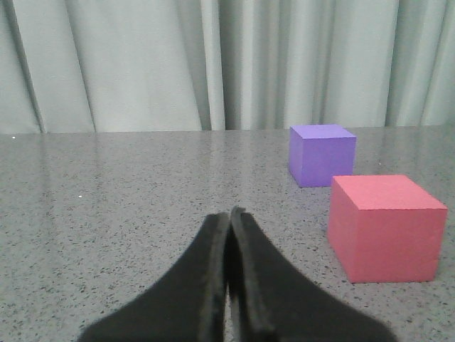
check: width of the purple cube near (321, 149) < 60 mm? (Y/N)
N
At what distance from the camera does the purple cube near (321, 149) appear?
0.393 m
